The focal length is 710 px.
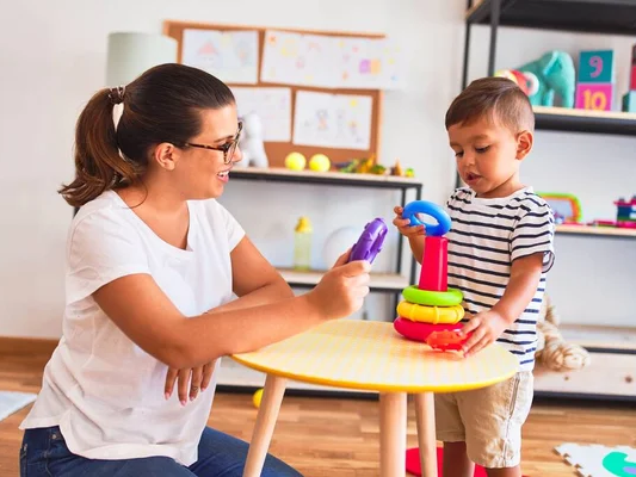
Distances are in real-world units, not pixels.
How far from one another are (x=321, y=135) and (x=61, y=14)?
1190mm

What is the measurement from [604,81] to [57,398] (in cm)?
242

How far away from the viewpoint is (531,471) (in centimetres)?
204

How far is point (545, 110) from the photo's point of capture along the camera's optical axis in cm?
258

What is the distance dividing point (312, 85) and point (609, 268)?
58.3 inches

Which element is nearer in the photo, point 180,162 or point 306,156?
point 180,162

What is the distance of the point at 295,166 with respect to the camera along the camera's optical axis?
2.76 m

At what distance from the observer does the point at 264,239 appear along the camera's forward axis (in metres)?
3.04

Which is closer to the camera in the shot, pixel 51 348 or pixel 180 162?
pixel 180 162

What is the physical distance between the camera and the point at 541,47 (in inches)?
117

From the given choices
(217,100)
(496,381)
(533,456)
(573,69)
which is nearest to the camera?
(496,381)

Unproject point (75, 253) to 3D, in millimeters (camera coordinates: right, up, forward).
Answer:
(-356, -22, 1051)

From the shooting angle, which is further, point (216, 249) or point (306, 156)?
point (306, 156)

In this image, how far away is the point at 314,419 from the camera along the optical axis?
2.43 m

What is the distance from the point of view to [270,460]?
1.26m

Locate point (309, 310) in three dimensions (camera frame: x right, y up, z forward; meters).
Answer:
(-0.01, -0.10, 1.00)

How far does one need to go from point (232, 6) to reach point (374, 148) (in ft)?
2.75

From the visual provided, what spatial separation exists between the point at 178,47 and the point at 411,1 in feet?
3.24

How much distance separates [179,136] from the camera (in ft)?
3.64

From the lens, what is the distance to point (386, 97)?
118 inches

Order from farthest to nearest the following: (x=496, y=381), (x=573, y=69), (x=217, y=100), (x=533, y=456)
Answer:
1. (x=573, y=69)
2. (x=533, y=456)
3. (x=217, y=100)
4. (x=496, y=381)

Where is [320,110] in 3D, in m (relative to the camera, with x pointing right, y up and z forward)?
(0.01, 0.54, 2.98)

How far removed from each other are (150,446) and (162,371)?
11cm
